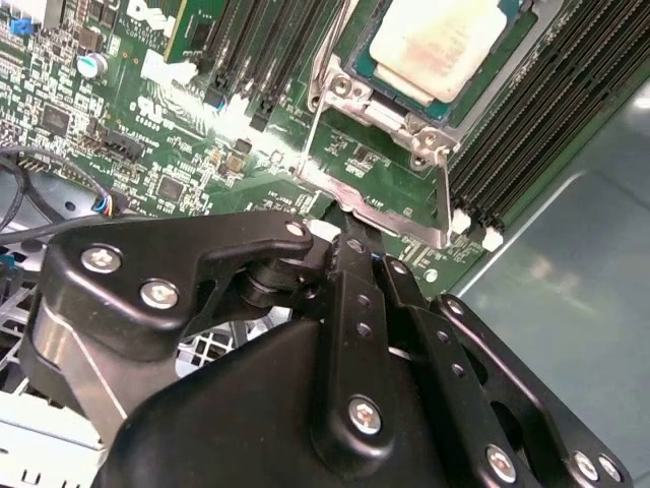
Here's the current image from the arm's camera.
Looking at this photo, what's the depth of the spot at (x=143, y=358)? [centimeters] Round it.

7 centimeters

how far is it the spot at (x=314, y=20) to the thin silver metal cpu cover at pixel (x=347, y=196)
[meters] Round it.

0.07 meters

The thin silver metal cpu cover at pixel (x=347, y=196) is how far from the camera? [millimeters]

156 millimeters

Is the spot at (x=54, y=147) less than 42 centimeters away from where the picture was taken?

Yes

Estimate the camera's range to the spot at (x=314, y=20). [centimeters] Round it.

16 centimeters

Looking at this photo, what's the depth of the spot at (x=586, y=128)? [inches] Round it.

7 inches

